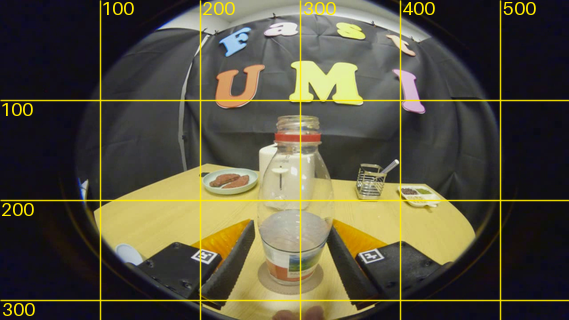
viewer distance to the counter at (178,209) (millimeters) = 322
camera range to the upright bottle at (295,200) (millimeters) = 95
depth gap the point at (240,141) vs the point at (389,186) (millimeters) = 304
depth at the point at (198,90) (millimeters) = 770
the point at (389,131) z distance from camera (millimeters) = 528
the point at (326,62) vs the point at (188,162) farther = point at (188,162)
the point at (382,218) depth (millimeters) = 279
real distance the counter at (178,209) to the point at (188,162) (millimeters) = 742
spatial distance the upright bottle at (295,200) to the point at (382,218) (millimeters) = 314
